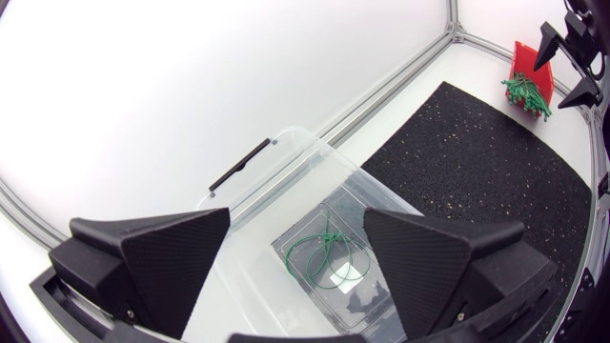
Camera-to-point at column 415, row 262 range?
A. 6 centimeters
B. 9 centimeters
Answer:
A
What's the straight distance from the bin at column 286, row 167 over to the point at column 192, row 121?
A. 48 centimeters
B. 32 centimeters
C. 71 centimeters
D. 22 centimeters
Answer:
D
What's the depth to the bin at column 286, row 167?
A. 23 centimeters
B. 46 centimeters
C. 5 centimeters
D. 11 centimeters
Answer:
B
Is the point at column 428, row 50 more remote from the camera than the point at column 295, row 137?
A. Yes
B. No
Answer:
A
Which is closer: the point at column 191, row 57, the point at column 192, row 121?
A. the point at column 191, row 57
B. the point at column 192, row 121
Answer:
A
How far is the point at column 152, row 10 from me, looking through this camera?
A. 41 centimeters
B. 20 centimeters
C. 87 centimeters
Answer:
B
Tell me the distance between the point at column 191, row 57 and the point at column 415, row 262.
A. 145 centimeters
B. 70 centimeters
C. 34 centimeters
Answer:
C
Estimate the distance between the camera and the point at column 196, row 281.
A. 15 centimeters
B. 5 centimeters
C. 7 centimeters
D. 10 centimeters
Answer:
C
